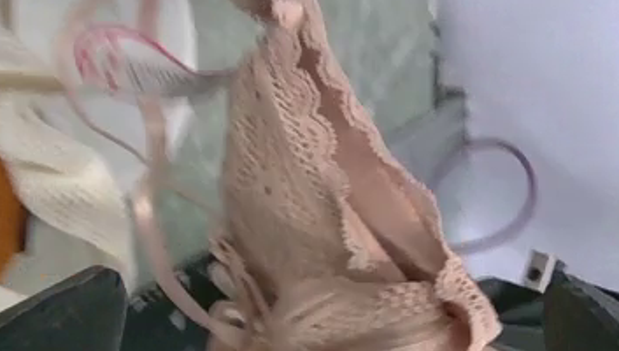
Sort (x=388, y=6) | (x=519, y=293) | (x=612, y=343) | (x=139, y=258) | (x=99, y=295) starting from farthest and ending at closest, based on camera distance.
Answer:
(x=388, y=6) → (x=139, y=258) → (x=519, y=293) → (x=99, y=295) → (x=612, y=343)

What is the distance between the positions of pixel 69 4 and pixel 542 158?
517 mm

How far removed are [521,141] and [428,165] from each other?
3.99 inches

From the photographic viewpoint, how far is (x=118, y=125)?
18.63 inches

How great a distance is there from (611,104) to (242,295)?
1.872 ft

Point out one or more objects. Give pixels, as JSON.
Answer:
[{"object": "beige lace garment", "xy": [321, 209]}]

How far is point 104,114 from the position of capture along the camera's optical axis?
463 millimetres

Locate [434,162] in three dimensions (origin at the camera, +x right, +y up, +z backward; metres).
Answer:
(0.134, 0.014, -0.801)

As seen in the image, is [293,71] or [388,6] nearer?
[293,71]

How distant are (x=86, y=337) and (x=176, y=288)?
0.41m

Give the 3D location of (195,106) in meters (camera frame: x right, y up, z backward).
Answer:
(-0.076, 0.047, -0.522)

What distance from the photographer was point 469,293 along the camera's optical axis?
19.8cm

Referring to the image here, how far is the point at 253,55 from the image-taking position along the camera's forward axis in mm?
215

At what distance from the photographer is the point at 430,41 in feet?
2.43

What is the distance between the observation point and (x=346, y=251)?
7.95 inches

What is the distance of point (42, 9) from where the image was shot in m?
0.42

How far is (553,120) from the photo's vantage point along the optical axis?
0.75 m

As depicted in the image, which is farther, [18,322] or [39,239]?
[39,239]
